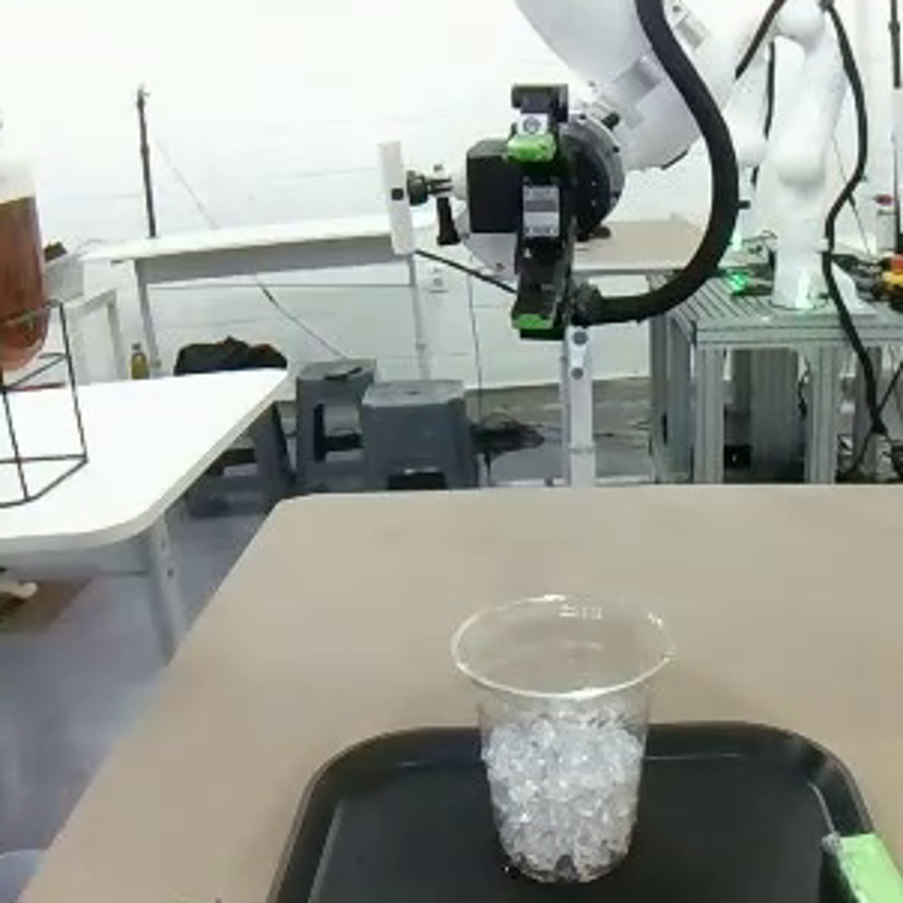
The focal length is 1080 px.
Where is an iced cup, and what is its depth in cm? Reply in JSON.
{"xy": [578, 728], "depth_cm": 42.0}
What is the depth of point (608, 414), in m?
3.769
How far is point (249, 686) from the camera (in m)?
0.633
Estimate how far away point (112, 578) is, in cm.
301.0
